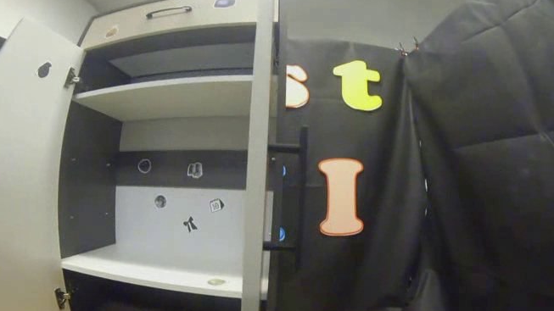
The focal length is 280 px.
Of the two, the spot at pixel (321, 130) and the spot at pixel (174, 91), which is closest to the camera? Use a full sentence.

Of the spot at pixel (174, 91) and the spot at pixel (321, 130), the one nearer the lens is the spot at pixel (174, 91).

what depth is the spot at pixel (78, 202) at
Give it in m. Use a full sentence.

The spot at pixel (78, 202) has a depth from the camera of 0.14 m.

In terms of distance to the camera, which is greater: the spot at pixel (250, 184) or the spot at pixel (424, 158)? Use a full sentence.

Depth comparison of the spot at pixel (250, 184) and the spot at pixel (424, 158): the farther is the spot at pixel (424, 158).

